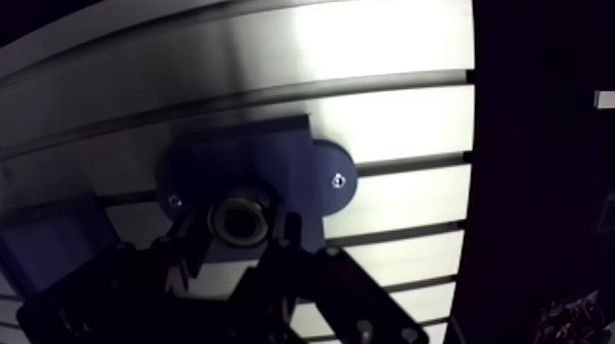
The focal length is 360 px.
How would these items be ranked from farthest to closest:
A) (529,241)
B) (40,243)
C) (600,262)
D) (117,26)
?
(600,262) > (529,241) > (40,243) > (117,26)

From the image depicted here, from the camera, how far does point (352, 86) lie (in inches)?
7.48

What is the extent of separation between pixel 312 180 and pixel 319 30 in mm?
77

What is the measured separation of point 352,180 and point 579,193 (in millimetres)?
1717

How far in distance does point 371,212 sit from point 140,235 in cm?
15.7

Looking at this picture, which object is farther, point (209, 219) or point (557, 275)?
point (557, 275)

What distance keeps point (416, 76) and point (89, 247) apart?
0.25m

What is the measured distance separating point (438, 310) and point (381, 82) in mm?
188

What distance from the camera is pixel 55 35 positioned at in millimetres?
163

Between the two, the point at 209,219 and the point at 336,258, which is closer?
the point at 336,258

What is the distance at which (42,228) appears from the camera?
21.6 centimetres

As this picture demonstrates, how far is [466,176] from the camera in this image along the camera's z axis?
20.8 centimetres

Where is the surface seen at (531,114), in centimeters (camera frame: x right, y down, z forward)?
(84.9, -22.3, 114.6)

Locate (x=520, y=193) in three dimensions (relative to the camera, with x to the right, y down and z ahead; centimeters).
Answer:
(89.4, 8.4, 129.5)

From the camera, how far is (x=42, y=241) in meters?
0.22

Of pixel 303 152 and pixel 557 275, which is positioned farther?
pixel 557 275

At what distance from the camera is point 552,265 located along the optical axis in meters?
1.51

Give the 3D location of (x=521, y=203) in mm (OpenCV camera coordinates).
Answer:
(923, 130, 1327)

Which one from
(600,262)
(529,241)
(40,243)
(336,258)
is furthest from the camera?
(600,262)

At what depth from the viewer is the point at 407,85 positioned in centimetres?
18.9

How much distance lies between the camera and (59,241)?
221 millimetres

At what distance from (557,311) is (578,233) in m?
0.50

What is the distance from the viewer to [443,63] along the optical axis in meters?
0.18
